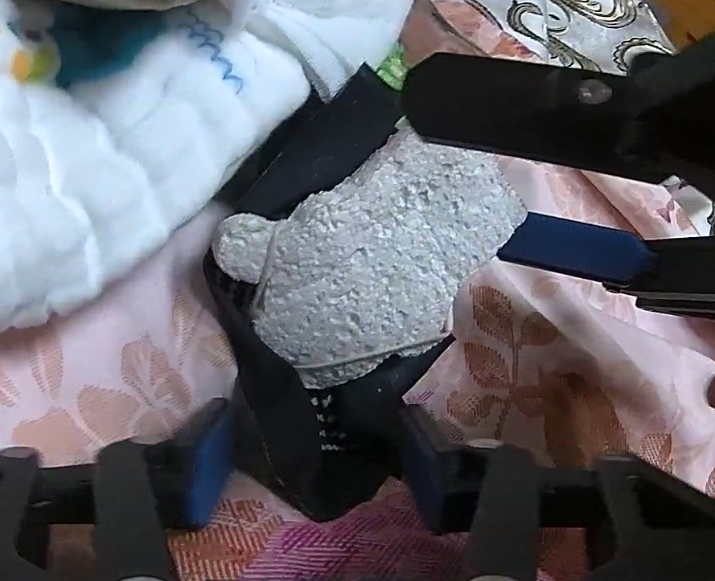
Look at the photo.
Estimate, in the real 3D scene, the distance from the spot at pixel (710, 420) to the spot at pixel (417, 9). (in inches)
9.6
What's the camera depth reading for the spot at pixel (561, 36) (inches)?
15.8
The spot at pixel (710, 420) and the spot at pixel (289, 176): which is further from the camera?
spot at pixel (710, 420)
